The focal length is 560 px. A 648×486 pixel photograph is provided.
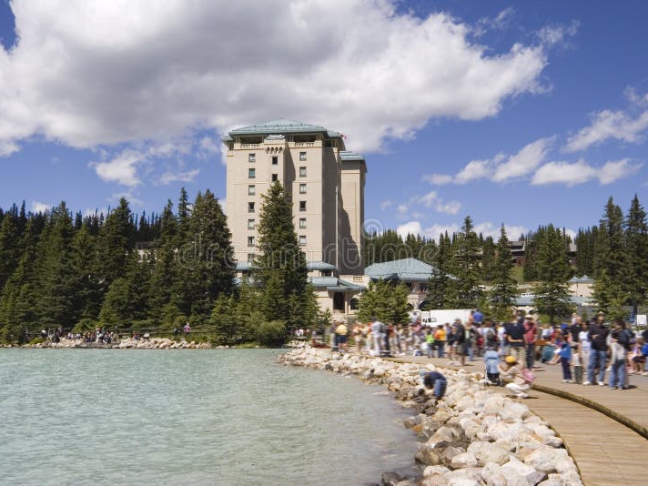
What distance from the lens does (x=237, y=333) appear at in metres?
57.9

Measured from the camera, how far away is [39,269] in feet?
249

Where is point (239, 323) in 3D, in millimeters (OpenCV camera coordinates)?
(-8719, 8342, 57613)

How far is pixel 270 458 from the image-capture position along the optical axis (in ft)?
47.8

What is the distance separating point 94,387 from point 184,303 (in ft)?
119

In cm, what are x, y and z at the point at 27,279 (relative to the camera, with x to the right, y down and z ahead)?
(-4120, 514, 7695)

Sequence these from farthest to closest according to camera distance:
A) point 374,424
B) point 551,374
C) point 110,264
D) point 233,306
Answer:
point 110,264
point 233,306
point 551,374
point 374,424

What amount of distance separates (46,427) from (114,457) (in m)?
5.59

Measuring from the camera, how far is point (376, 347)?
116 feet

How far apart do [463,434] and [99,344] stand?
55.1 metres

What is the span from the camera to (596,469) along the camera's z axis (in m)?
9.45

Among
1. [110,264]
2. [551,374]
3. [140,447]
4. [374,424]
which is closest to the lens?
[140,447]

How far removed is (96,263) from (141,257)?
297 inches

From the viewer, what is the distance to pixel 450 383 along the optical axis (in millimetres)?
22979

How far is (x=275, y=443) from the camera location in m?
16.1

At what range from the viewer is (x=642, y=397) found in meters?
15.5

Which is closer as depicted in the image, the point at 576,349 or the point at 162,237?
the point at 576,349

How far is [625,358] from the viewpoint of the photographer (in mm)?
17122

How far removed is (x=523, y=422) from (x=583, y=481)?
472cm

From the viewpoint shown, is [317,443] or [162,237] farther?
[162,237]

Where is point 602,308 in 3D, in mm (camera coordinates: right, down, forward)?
(34366, 8033, 69388)

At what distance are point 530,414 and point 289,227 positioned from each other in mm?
50422

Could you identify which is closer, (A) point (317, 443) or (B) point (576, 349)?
(A) point (317, 443)
